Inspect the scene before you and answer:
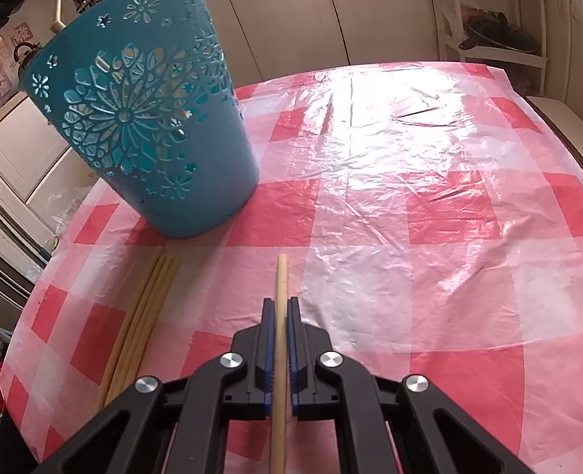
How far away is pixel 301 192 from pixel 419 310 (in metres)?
0.108

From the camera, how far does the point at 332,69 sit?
0.309 meters

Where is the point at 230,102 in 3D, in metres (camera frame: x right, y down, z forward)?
(-0.038, -0.086, 0.154)

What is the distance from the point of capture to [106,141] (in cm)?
11.3

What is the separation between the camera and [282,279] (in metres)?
0.142

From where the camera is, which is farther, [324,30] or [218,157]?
[324,30]

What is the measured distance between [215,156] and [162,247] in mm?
84

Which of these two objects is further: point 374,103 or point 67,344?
point 374,103

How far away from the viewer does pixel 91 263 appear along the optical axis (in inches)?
8.11

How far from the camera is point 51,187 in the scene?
781 millimetres

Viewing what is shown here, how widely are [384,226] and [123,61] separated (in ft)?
0.524

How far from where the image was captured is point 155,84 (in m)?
0.105

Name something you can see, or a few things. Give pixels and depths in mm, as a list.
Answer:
- red-checked table (415, 219): 142 mm
- basket (150, 135): 122 mm

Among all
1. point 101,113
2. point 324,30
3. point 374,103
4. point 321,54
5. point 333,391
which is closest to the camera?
point 333,391

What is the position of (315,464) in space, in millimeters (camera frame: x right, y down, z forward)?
(11, 91, 81)

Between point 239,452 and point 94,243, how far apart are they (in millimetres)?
241

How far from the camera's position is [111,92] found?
0.094m

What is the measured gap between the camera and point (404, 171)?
0.548 feet
